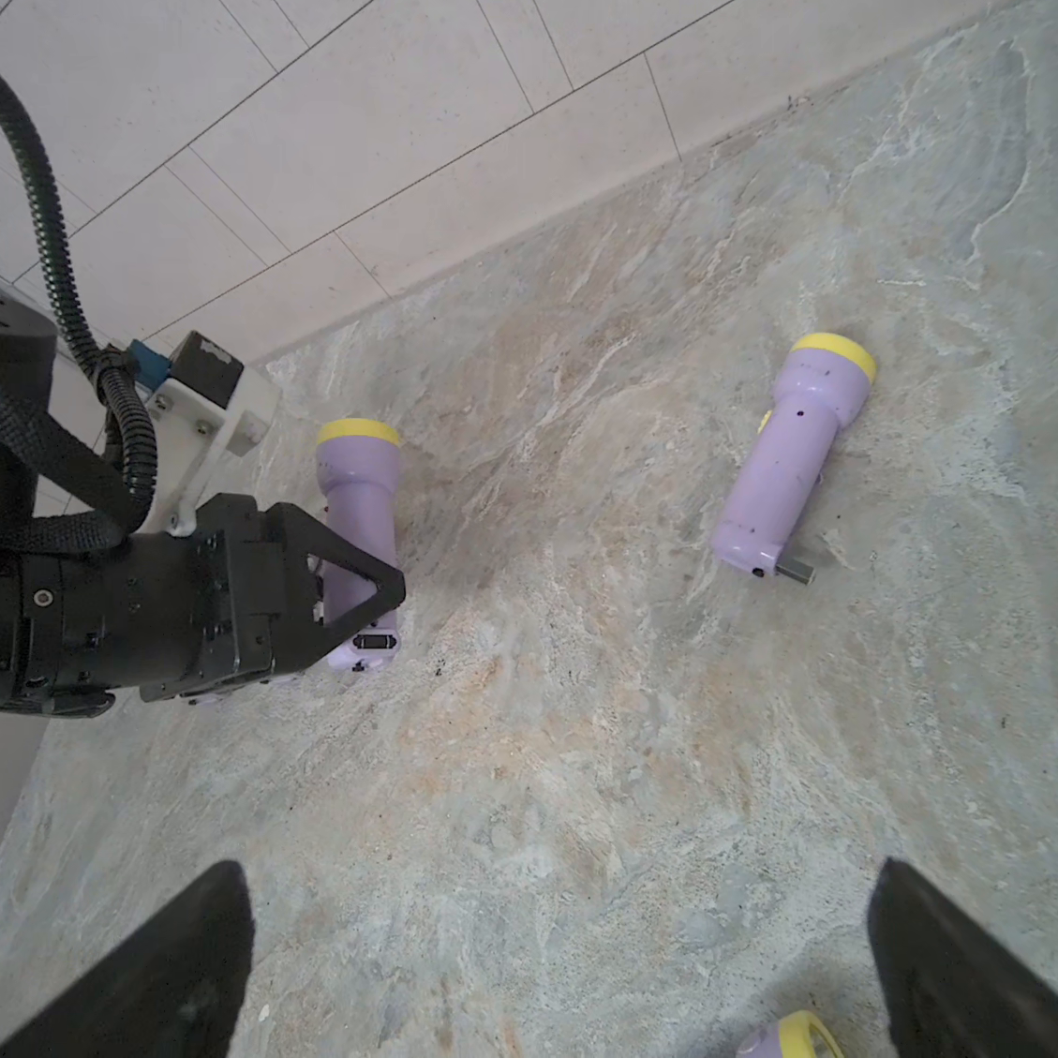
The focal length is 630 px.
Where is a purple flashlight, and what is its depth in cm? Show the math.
Location: (831, 372)
Opposite edges: (756, 575), (833, 334)
Apparent span = √((833 − 756)² + (575 − 334)²) = 253 px
True span ≈ 12.7 cm
Distance from the camera = focal length × true span ÷ apparent span = 630 × 12.7 ÷ 253 = 31.6 cm
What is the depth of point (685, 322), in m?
0.46
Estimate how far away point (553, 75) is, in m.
0.49
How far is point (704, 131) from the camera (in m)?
0.52
